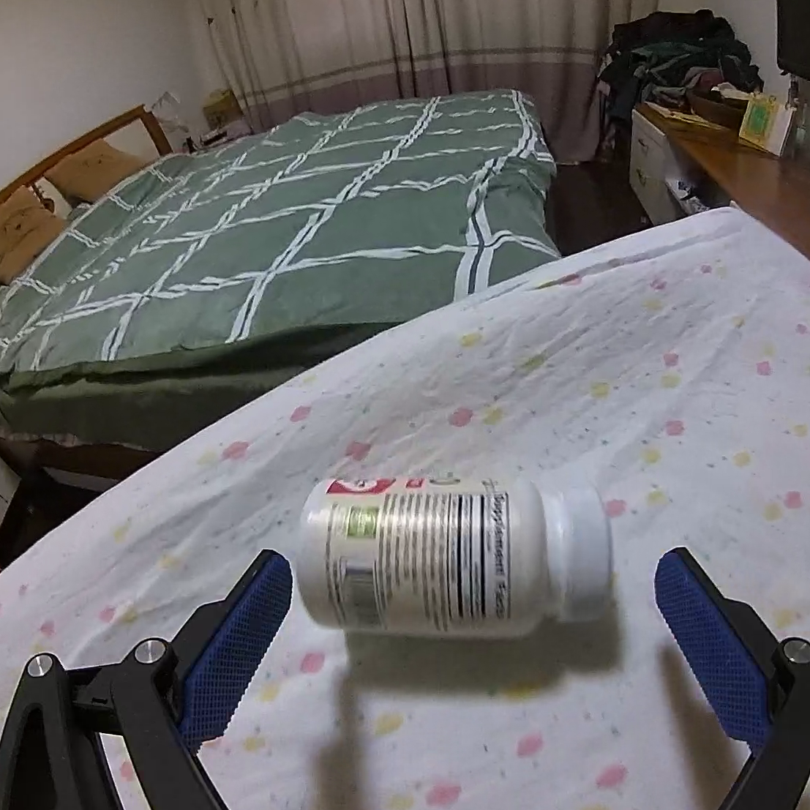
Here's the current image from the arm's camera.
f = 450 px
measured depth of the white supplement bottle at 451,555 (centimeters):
10.6
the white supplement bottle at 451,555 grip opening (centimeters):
4.2
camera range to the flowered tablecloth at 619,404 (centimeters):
18.2
